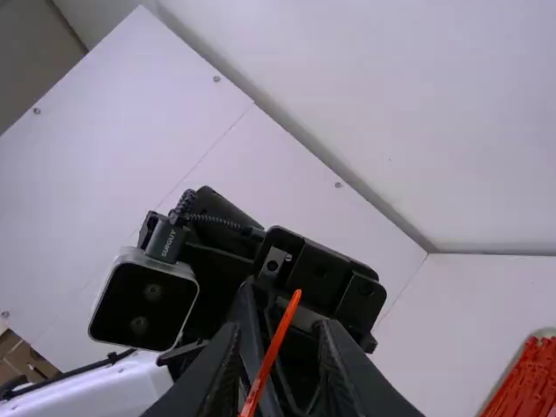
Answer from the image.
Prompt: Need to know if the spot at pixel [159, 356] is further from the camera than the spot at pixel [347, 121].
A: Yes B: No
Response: B

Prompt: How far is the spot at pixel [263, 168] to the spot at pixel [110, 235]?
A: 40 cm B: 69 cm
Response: A

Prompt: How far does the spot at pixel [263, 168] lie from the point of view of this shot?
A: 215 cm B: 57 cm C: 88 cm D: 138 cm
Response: C

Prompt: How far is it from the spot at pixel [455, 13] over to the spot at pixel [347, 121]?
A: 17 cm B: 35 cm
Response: B

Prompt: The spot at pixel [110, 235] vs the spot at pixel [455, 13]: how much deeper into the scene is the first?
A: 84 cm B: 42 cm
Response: B

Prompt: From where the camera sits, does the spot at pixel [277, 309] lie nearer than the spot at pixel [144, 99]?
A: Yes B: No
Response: A

